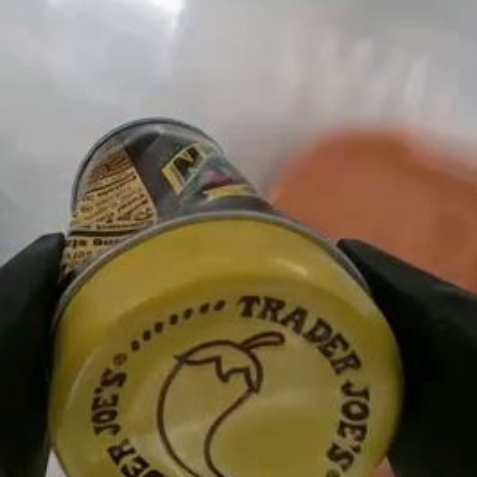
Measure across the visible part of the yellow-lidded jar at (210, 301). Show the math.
Real span ≈ 4.1 cm
Opposite edges: (61, 301), (372, 301)
Span in the image = 372 - 61 = 311 px
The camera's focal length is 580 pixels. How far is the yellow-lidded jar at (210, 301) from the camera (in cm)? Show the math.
Depth = focal length · real span / span in the image = 580 · 4.1 / 311 = 7.6 cm
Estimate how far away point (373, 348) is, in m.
0.07
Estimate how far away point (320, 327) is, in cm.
7.2
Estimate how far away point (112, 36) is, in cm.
30.7
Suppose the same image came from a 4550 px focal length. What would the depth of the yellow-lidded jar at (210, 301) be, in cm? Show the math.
Depth = focal length · real span / span in the image = 4550 · 4.1 / 311 = 60.0 cm
